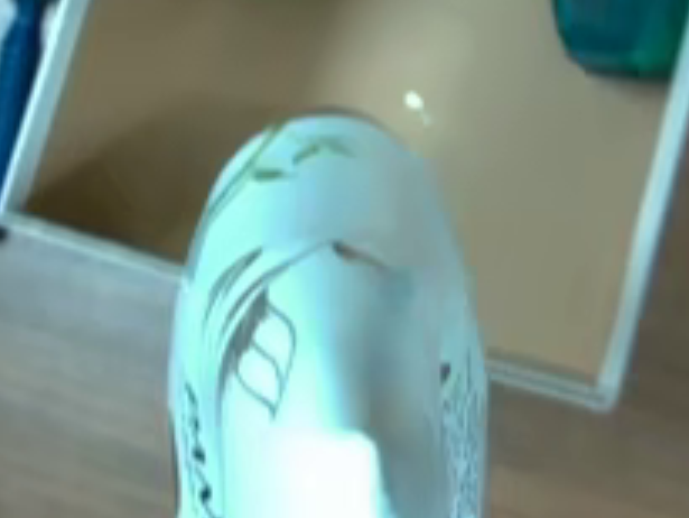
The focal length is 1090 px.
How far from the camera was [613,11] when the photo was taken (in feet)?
1.03

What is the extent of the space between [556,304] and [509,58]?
0.09 meters

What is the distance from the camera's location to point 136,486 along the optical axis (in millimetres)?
420

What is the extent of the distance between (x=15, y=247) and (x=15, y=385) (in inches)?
2.15

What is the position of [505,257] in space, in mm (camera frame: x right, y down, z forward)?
(58, -1, 389)

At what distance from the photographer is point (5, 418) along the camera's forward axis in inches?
17.23

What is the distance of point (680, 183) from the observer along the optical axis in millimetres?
375

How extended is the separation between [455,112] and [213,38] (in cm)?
9.6

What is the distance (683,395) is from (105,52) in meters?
0.22

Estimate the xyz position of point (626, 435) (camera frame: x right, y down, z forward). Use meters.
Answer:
(0.096, 0.059, 0.373)

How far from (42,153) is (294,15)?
0.12 meters

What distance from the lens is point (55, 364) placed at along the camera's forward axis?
0.43 m

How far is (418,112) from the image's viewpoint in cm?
40.2

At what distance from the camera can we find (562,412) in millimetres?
379

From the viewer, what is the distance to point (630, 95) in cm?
38.1

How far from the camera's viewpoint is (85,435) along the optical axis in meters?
0.43

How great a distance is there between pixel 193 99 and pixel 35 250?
0.09m

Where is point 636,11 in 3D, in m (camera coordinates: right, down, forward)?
(0.086, -0.073, 0.315)
